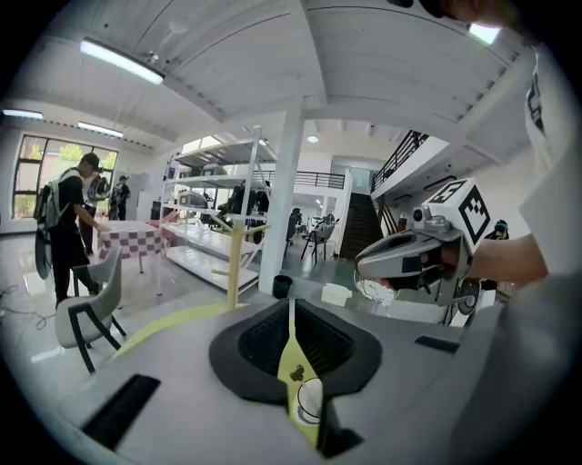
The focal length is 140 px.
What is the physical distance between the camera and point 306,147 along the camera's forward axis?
746.2 cm

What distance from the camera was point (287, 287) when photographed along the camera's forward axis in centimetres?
172.6

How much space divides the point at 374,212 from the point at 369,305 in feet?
15.64

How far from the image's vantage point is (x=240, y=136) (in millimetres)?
6080

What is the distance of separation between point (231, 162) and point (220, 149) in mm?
486

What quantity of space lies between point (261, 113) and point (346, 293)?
2801mm

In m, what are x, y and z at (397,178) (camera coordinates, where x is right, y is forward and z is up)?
(3.144, 3.315, 1.583)

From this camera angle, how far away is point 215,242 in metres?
1.66

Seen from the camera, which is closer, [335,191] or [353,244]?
[353,244]

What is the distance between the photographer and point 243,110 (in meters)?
1.87

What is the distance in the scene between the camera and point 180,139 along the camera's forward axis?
2.60 meters

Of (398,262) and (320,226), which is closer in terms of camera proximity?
(398,262)

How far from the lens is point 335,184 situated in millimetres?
7574

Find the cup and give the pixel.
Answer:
(310,400)

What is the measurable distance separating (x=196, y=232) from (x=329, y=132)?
8.71 meters

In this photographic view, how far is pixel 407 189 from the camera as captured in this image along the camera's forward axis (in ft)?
13.20

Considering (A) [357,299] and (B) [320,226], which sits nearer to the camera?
(A) [357,299]

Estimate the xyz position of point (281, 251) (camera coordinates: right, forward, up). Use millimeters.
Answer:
(-135, 1871, -266)
